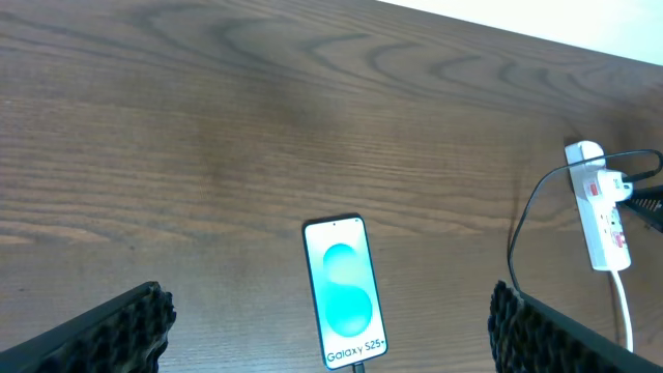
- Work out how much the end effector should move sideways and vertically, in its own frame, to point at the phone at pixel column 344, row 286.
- right by 1.2 cm; down by 19.4 cm
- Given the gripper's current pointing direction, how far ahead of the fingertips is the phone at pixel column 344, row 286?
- roughly 21.9 cm
